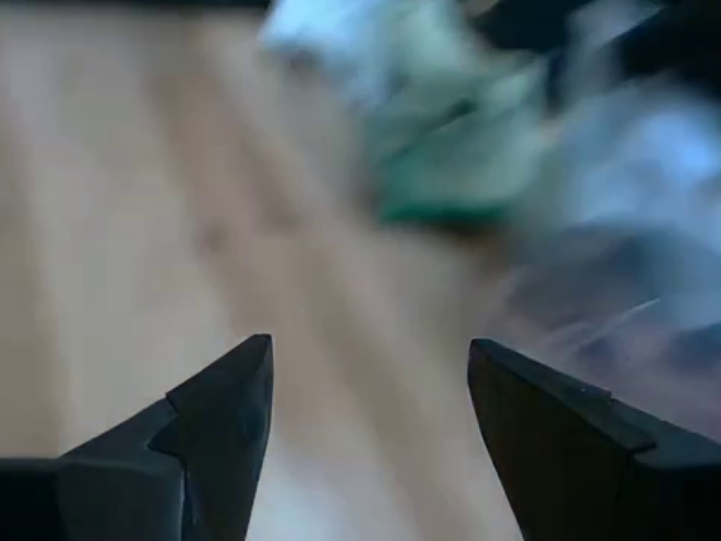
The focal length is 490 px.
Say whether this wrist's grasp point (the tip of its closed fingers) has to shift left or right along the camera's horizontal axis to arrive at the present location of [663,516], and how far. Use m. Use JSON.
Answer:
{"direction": "right", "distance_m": 0.031}

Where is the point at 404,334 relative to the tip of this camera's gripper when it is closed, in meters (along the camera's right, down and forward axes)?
(0.022, 0.018, 0.178)

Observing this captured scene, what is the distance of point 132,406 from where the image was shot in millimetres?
219

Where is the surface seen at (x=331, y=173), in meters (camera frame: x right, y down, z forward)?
(-0.022, -0.069, 0.350)

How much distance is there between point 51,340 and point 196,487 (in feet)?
0.688

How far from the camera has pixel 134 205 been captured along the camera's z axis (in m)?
0.285

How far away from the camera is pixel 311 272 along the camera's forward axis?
0.964 ft

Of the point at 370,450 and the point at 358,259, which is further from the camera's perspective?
the point at 358,259

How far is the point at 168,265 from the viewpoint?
0.268m

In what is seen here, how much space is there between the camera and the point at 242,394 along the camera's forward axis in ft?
0.256

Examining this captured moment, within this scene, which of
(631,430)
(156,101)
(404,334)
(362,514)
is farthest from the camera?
(156,101)

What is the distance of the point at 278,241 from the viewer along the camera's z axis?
30.1 centimetres

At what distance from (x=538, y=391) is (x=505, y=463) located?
20 millimetres

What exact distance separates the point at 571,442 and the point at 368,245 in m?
0.252

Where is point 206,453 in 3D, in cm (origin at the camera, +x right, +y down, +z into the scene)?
(-2.1, 2.4, 6.3)

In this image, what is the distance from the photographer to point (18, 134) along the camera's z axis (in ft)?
0.952

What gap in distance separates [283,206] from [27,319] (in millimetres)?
159

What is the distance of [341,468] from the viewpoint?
23.2cm

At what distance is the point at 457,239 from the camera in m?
0.345

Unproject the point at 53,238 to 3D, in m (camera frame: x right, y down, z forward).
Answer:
(-0.169, -0.018, 0.256)

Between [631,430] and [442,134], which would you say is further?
[442,134]

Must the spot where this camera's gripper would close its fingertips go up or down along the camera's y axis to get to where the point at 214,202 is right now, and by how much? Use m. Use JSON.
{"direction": "up", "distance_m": 0.062}

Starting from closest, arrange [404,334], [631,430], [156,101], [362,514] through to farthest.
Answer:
1. [631,430]
2. [362,514]
3. [404,334]
4. [156,101]

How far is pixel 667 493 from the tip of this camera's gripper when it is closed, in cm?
6.2

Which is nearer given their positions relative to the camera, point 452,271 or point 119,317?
point 119,317

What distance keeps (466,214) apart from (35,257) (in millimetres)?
273

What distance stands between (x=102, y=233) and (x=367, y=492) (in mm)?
199
